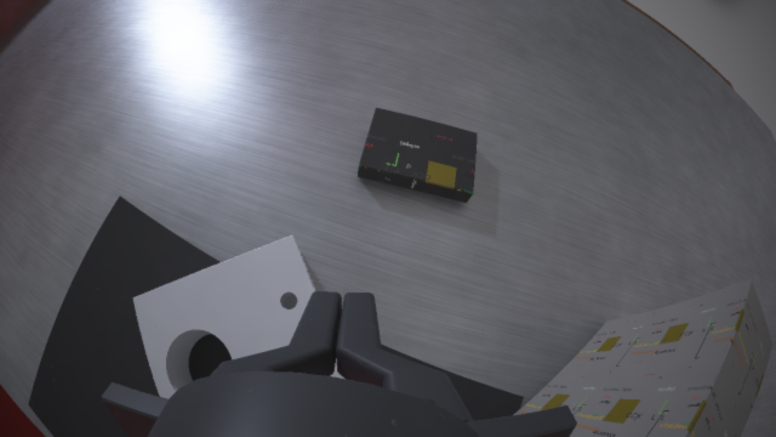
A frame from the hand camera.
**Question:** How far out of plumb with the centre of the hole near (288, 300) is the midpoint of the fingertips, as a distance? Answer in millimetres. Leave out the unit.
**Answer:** 31

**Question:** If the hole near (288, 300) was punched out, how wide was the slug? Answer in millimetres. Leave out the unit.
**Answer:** 9

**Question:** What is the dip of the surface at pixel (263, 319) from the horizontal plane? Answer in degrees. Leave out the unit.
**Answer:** 0

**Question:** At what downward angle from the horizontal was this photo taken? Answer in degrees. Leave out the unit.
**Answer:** 66

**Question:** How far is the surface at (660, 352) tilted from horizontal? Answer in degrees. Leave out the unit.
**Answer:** 90

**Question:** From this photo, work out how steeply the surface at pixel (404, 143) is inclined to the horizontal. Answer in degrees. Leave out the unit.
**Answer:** 0

